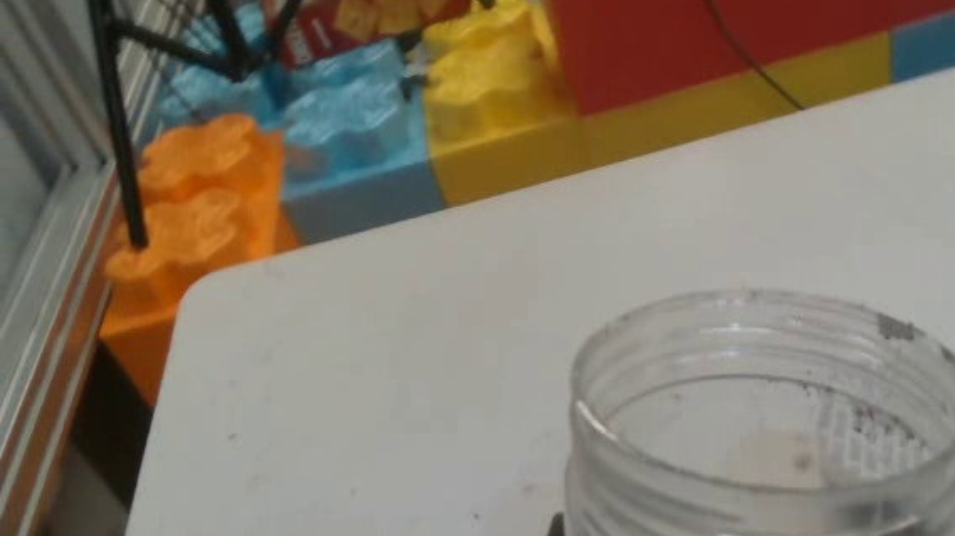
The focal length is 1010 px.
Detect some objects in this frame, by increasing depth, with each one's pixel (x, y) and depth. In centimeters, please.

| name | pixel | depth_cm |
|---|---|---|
| orange toy block | [211, 192] | 89.5 |
| blue toy block | [358, 160] | 93.7 |
| yellow toy block | [834, 73] | 93.7 |

